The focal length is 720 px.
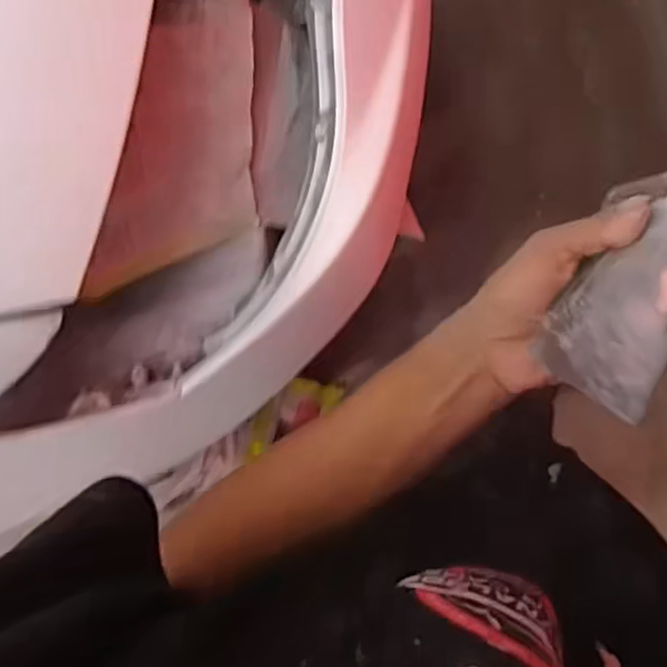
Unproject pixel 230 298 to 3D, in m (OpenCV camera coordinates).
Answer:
(-0.091, -0.036, 0.707)

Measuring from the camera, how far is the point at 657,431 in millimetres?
1509

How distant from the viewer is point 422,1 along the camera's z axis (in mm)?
690

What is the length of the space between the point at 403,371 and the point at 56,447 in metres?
0.590

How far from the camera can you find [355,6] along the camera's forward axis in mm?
621

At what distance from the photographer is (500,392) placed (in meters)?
0.426

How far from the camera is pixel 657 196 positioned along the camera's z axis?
363 millimetres

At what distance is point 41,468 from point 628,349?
0.759 m

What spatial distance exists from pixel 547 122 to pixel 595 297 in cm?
133.6

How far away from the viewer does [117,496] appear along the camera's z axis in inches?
15.34

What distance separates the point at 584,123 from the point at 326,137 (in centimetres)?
107.8

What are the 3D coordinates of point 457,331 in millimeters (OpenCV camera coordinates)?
(74, -1, 429)

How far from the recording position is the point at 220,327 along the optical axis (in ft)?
2.258

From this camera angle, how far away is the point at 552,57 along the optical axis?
1511mm

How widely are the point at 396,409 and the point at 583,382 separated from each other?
0.134 metres

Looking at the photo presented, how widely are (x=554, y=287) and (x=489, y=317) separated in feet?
0.141

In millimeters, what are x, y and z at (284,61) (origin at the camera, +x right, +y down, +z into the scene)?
(-49, -265, 692)

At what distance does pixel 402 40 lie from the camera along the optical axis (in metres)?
0.658
